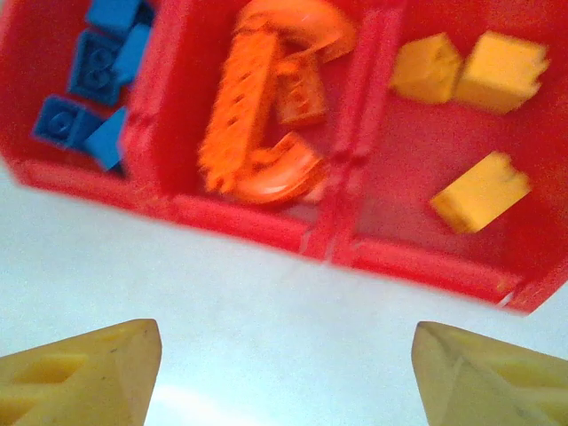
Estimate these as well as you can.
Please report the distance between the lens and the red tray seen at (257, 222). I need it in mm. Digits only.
217
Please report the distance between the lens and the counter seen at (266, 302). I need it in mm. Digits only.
255
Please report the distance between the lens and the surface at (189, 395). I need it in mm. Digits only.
255
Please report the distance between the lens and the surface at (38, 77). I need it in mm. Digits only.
253
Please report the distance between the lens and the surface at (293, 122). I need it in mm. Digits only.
244
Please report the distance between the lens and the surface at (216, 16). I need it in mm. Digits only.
239
